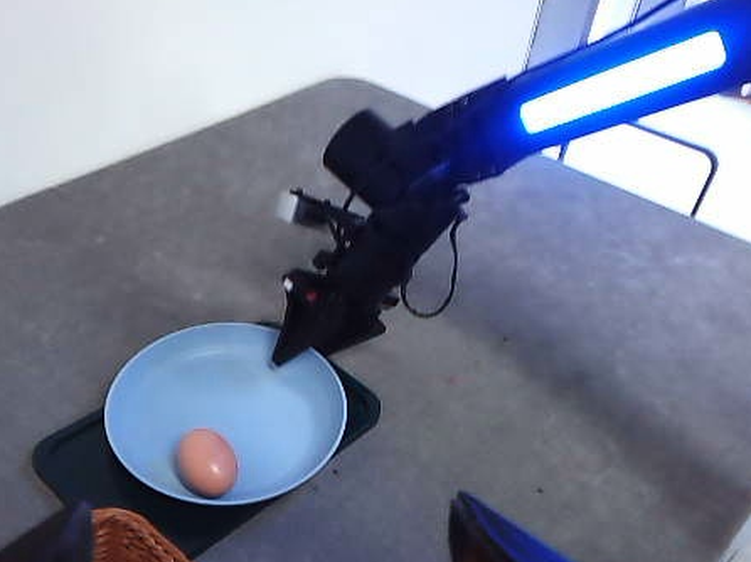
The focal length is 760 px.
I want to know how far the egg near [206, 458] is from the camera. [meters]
0.592 m
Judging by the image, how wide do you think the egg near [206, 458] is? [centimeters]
4.6 cm
